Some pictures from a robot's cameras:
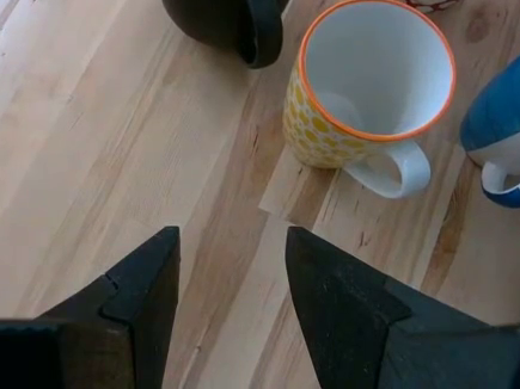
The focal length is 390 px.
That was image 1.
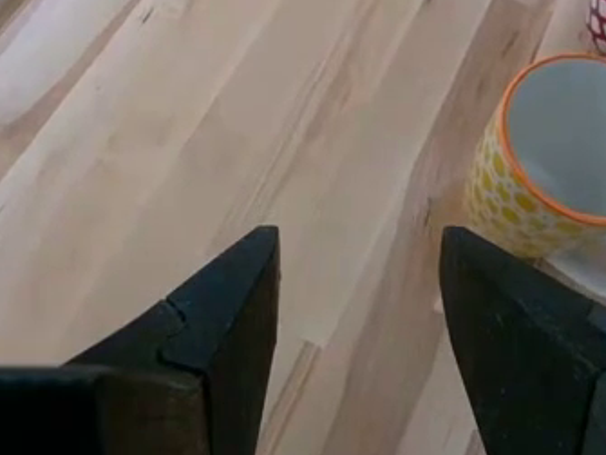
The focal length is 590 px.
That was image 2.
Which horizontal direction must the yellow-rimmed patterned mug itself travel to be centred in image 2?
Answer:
Left
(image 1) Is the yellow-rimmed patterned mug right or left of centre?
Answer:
Right
